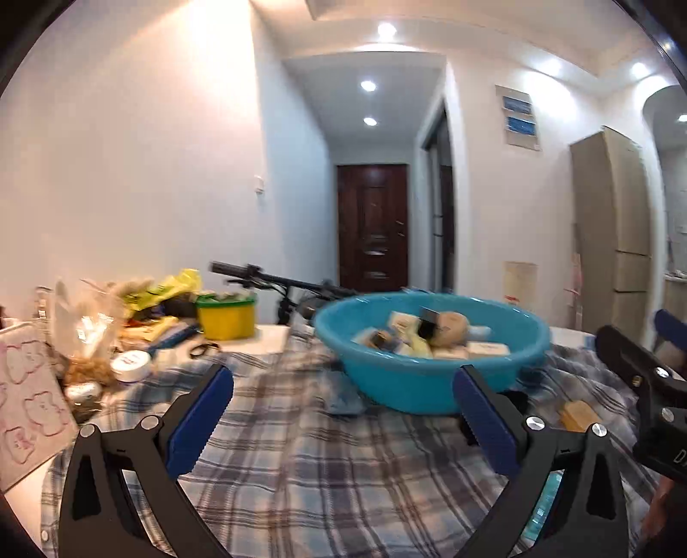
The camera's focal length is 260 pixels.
Distance, point [523, 383] to point [417, 107]? In millimeters, please. Leave out the unit.
Answer:
2995
Point [450, 473] is how far from the camera? In millimeters, please. Leave out the unit.
Answer:
182
Distance, point [450, 473] to point [194, 164]? In millimeters, please. Leave out the unit.
Answer:
1092
Depth reading at point [398, 214]? In millimeters, please. Leave out the unit.
Answer:
4070
Estimate how far from the lens point [417, 107] is. In millimeters, please. Leave out the unit.
Answer:
2320
Say whether point [523, 383] sits closer to the lens than point [376, 119] does. Yes or no?
Answer:
Yes.
